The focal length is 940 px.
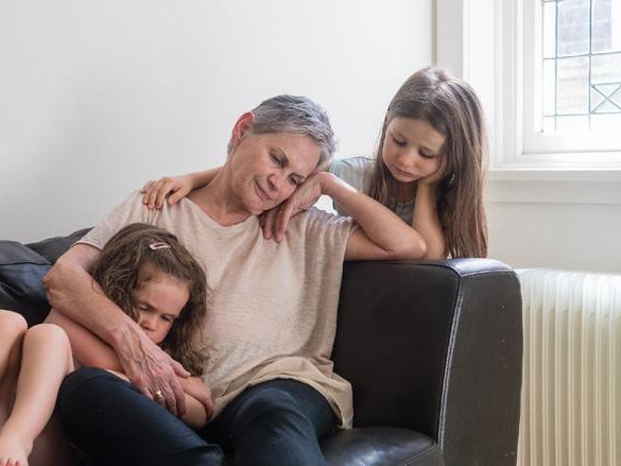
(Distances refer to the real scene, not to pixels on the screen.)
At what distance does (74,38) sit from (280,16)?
676mm

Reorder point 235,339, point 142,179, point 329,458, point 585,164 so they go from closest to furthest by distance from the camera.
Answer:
point 329,458
point 235,339
point 142,179
point 585,164

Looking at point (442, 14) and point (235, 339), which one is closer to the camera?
point (235, 339)

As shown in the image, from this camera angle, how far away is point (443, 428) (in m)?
1.69

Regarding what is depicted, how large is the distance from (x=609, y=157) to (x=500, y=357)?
1.23 metres

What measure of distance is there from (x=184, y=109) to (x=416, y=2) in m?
1.00

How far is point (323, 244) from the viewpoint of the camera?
6.39 ft

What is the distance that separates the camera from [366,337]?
1.85 m

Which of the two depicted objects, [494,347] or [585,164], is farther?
[585,164]

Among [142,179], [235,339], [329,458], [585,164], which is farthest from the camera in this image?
[585,164]

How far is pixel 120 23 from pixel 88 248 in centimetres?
64

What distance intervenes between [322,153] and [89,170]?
22.7 inches

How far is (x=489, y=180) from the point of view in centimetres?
290

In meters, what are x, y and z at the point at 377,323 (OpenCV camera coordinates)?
(0.13, 0.18, 1.84)

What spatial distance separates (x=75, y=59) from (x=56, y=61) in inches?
2.0

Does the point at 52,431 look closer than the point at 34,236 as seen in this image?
Yes

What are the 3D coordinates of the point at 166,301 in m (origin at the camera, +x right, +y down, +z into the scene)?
(-0.27, 0.13, 1.72)

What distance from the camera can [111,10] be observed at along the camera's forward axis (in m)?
2.16

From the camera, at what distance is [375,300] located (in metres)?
1.86

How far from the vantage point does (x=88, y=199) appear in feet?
7.10

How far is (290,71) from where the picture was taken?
2613mm

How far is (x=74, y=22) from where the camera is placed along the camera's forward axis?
208 cm

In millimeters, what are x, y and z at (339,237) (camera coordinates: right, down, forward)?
(59, 9, 1948)
